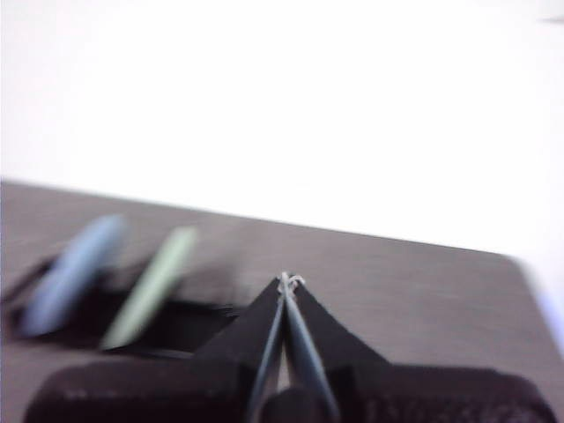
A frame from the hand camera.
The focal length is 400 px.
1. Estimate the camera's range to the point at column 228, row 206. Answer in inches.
37.0 inches
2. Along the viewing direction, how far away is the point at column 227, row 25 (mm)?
731 millimetres
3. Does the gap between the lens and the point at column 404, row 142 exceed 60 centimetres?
yes
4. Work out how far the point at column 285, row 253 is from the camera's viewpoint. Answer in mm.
833 millimetres
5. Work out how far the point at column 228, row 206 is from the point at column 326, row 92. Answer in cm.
35.4 centimetres
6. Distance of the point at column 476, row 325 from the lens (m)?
0.699 metres
